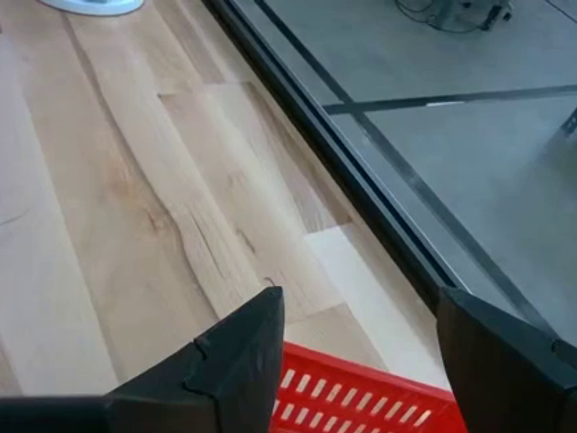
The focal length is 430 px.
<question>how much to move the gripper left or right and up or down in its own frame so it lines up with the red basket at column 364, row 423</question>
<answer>Right 5 millimeters; down 94 millimeters.</answer>
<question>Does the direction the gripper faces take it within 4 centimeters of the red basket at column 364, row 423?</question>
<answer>no</answer>
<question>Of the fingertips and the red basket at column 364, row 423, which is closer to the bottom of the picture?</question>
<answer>The red basket at column 364, row 423.</answer>
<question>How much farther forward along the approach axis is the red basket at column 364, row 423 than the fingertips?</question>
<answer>Approximately 58 millimeters.</answer>
